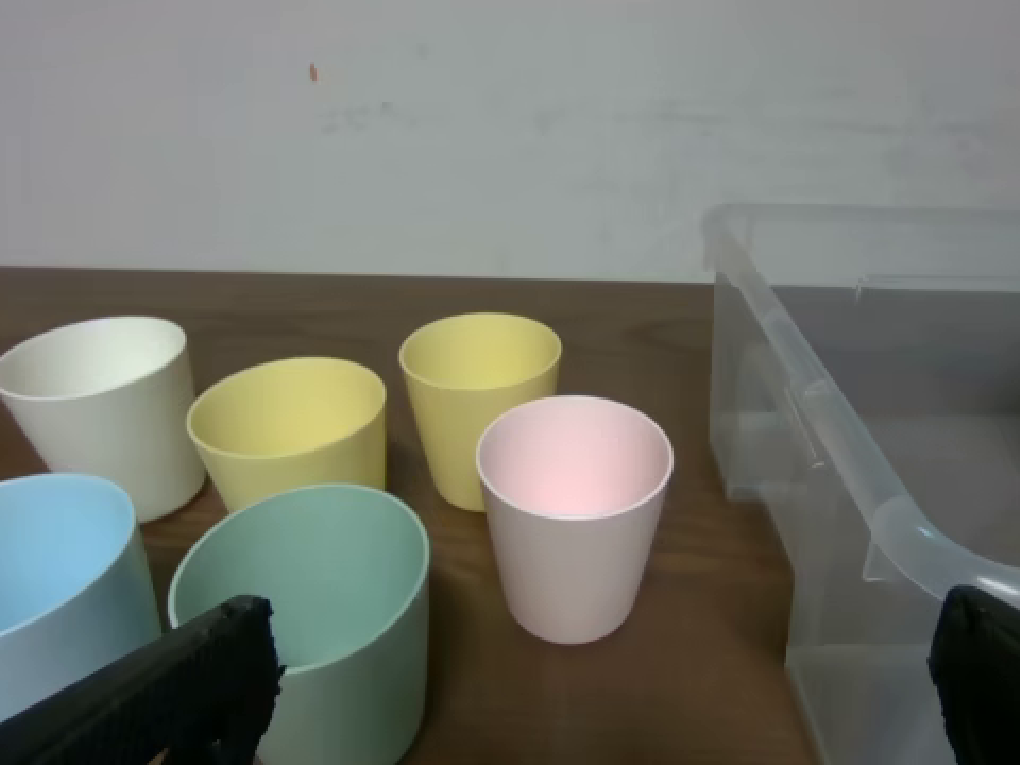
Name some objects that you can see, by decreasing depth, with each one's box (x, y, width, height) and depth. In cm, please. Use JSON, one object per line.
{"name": "yellow cup", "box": [400, 312, 161, 200], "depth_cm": 36.4}
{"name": "yellow cup", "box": [187, 357, 200, 155], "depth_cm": 31.5}
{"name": "pink cup", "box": [476, 395, 198, 249], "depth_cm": 31.2}
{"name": "green cup", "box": [168, 484, 263, 281], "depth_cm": 25.7}

